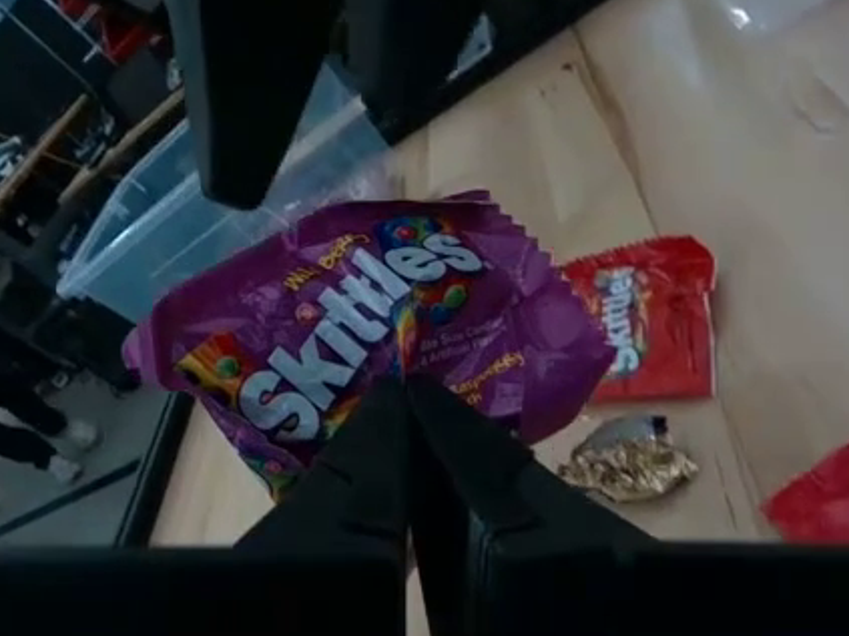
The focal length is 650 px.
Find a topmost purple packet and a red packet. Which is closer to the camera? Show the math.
Topmost purple packet: pixel (269, 336), depth ≈ 11.2 cm
Red packet: pixel (643, 283), depth ≈ 28.9 cm
Compare the depths: 11.2 < 28.9
Closer: topmost purple packet
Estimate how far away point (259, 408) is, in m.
0.109
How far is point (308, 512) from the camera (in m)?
0.063
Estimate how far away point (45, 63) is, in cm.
382.9
